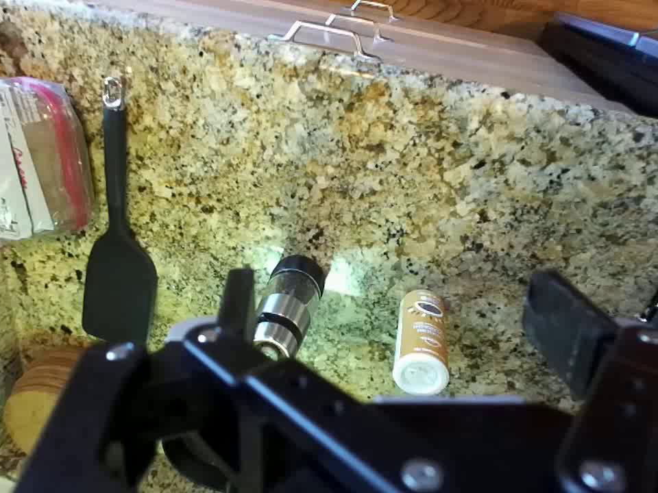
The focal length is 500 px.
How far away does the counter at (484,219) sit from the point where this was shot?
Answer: 506 mm
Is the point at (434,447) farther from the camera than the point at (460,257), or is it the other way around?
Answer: the point at (460,257)
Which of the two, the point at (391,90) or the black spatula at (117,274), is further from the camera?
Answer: the black spatula at (117,274)
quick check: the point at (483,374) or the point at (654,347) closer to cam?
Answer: the point at (654,347)
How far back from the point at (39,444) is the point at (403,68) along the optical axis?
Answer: 380 mm
